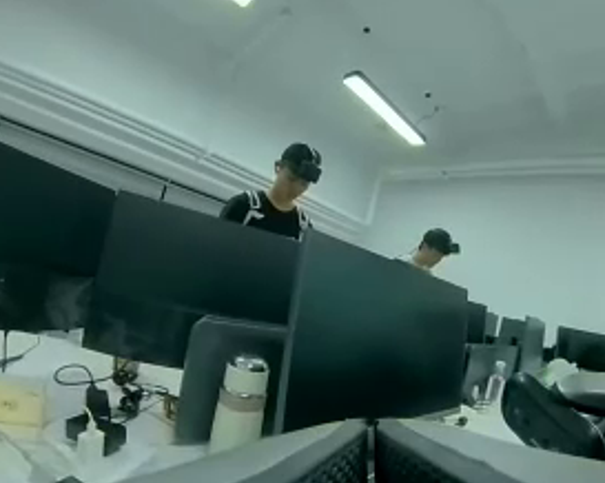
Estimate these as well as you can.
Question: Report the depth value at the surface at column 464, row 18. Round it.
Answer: 227 centimetres

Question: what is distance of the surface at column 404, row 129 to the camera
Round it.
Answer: 320 centimetres

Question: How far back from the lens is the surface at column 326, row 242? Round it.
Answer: 51 centimetres

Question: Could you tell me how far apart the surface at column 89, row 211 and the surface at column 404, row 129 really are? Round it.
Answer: 308 centimetres

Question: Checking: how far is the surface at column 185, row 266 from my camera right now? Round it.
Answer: 76 centimetres

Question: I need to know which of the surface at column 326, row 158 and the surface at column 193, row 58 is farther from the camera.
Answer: the surface at column 326, row 158

